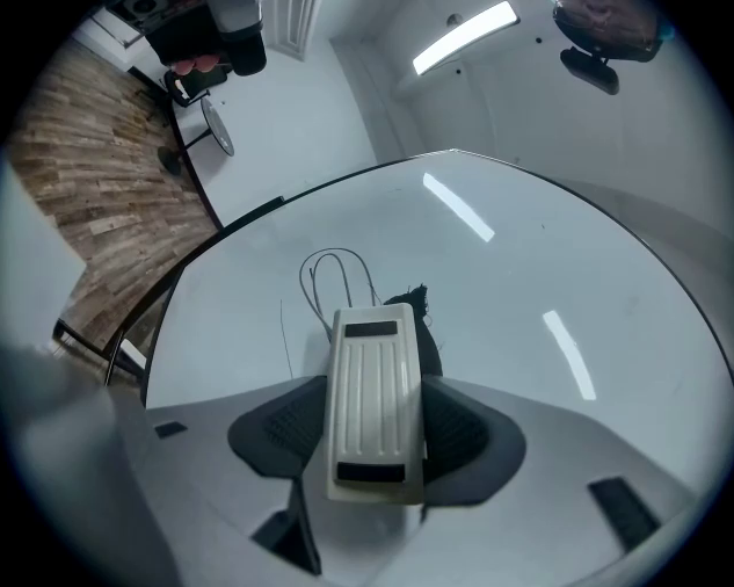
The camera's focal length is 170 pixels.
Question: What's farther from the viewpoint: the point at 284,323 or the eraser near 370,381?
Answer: The point at 284,323

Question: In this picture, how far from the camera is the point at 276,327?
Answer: 16.1 centimeters

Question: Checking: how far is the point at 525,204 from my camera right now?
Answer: 20.3 centimeters

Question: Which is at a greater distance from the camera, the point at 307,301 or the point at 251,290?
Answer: The point at 251,290

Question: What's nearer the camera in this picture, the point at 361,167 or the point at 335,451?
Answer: The point at 335,451

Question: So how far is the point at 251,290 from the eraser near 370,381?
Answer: 20.1 centimeters

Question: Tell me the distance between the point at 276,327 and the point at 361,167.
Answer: 273.9 centimeters

